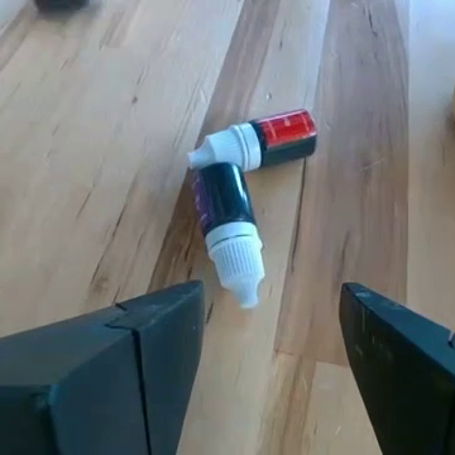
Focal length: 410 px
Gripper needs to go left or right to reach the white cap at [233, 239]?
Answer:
Left.
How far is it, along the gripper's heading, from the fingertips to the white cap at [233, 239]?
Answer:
2.4 cm.
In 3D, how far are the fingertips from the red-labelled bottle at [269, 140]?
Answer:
6.5 cm.
